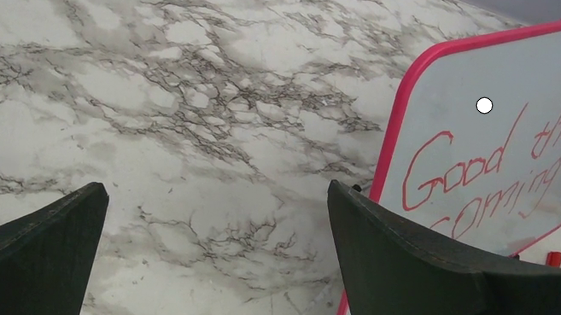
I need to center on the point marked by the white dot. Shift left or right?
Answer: Right.
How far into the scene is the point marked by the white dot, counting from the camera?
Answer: Roughly 23.7 cm.
